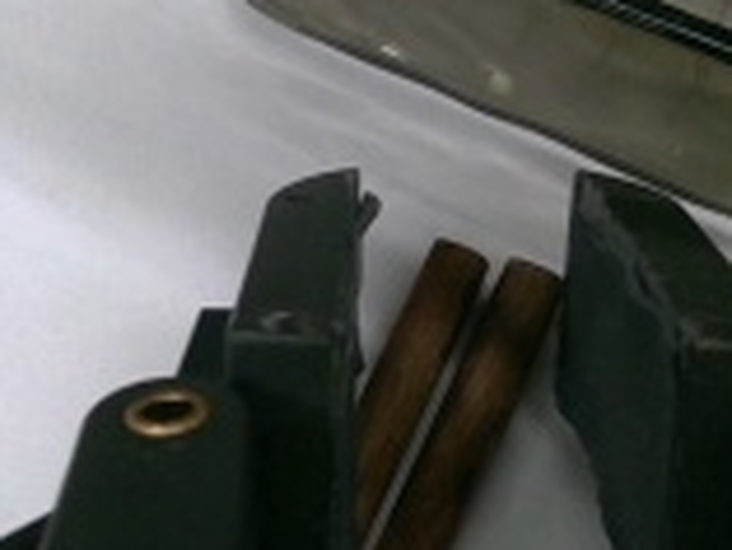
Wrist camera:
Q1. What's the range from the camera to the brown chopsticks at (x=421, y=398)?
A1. It's about 107 mm away.

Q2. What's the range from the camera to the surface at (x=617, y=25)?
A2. It's about 92 mm away.

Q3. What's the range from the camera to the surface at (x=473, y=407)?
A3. It's about 105 mm away.

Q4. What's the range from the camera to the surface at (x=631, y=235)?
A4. It's about 83 mm away.

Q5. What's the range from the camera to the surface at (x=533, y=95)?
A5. It's about 111 mm away.

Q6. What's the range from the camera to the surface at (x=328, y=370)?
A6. It's about 70 mm away.

